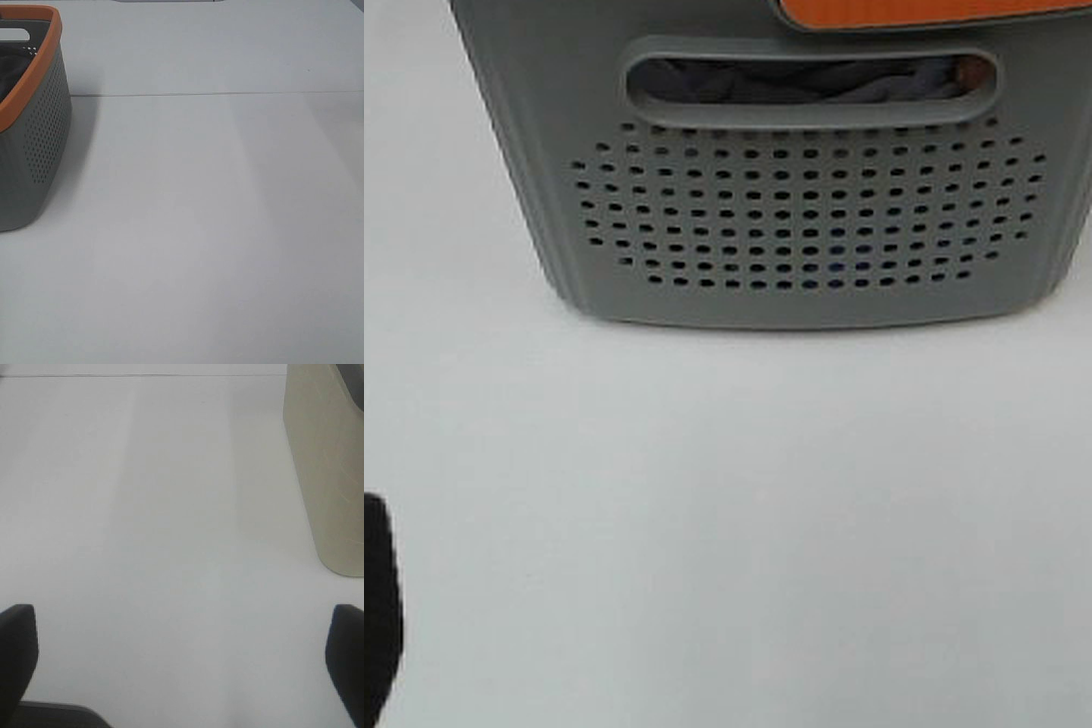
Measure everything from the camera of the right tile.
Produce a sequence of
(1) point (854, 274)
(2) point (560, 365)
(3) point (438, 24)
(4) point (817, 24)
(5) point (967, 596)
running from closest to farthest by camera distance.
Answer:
(4) point (817, 24), (5) point (967, 596), (1) point (854, 274), (2) point (560, 365), (3) point (438, 24)

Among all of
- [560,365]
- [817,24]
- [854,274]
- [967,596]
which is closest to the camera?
[817,24]

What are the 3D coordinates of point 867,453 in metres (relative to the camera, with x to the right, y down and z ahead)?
(0.054, 0.034, 0.410)

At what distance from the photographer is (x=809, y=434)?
0.417 meters

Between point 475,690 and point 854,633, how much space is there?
0.125m

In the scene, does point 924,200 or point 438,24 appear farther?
point 438,24

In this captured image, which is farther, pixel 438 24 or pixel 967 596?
pixel 438 24

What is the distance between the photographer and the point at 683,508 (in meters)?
0.401

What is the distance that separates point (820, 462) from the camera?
410 mm

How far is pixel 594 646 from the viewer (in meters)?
0.373

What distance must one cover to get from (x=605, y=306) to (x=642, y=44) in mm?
142

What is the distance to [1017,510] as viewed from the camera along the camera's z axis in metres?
0.393

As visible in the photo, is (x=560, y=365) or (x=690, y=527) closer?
(x=690, y=527)

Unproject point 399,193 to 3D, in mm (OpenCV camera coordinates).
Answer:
(-152, -80, 510)

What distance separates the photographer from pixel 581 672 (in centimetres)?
36.8

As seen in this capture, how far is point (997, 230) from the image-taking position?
39.4 centimetres

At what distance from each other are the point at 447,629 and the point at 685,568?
3.20 inches

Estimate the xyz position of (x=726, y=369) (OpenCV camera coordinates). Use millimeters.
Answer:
(0, 2, 439)

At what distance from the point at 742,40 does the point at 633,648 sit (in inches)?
7.98

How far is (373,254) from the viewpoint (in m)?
0.487

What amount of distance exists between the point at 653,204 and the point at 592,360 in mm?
88

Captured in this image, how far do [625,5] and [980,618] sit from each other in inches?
9.14

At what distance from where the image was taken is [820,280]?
16.21 inches
